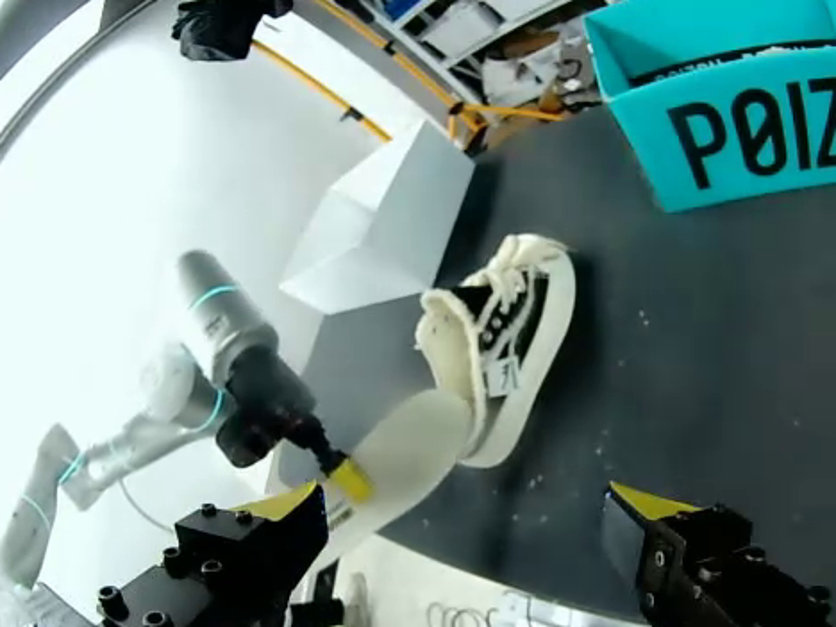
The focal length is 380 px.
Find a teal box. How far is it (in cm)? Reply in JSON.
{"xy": [736, 136], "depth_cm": 22.3}
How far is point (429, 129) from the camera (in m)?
0.578
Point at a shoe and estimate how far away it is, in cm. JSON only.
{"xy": [490, 333], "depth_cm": 33.3}
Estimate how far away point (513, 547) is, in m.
0.325
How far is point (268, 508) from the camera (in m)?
0.086
